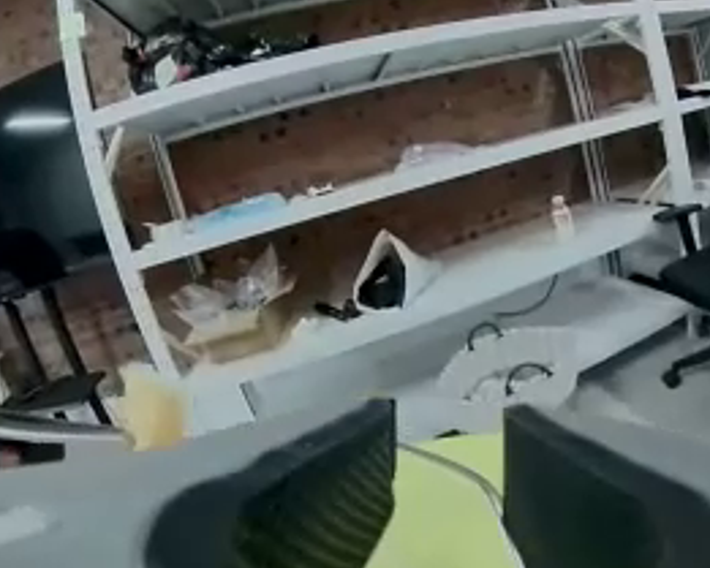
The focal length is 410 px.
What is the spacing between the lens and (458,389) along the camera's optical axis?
1.358 m

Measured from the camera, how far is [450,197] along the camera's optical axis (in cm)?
189.4

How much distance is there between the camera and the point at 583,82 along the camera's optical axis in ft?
5.569

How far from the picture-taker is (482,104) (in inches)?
70.25

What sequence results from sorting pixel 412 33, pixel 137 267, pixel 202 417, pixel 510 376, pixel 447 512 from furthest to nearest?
pixel 202 417 > pixel 510 376 > pixel 137 267 > pixel 412 33 > pixel 447 512

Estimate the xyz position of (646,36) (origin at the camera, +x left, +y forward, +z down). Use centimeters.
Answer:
(-109.7, 112.4, -92.2)

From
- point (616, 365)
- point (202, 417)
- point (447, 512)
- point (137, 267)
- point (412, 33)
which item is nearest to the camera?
point (447, 512)

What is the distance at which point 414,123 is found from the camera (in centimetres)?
178.6

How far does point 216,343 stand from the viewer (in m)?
1.331

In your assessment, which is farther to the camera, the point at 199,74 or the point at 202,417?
the point at 202,417

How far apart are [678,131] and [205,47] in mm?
1781

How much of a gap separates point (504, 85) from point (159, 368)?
1881 mm

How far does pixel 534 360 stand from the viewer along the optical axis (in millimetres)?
1362

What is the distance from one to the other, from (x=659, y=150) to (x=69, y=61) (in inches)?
111.01

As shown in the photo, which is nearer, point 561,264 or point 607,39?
point 561,264

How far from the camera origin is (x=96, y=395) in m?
1.704

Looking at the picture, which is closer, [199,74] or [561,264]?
[199,74]

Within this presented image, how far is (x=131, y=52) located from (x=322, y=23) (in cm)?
87.1

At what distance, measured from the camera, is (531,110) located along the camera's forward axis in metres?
1.810

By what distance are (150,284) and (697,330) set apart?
8.020 feet

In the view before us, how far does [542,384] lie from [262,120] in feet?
4.956

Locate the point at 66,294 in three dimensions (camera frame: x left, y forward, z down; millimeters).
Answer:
(1353, 1842, 98)

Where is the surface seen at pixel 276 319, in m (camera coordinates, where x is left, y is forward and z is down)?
(0.266, 1.429, 0.121)
